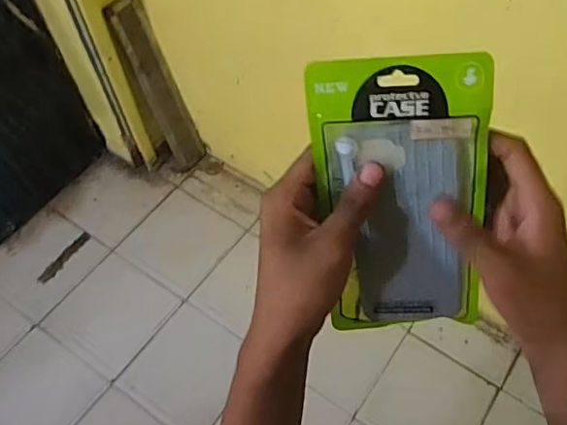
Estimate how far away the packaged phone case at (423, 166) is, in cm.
39.0
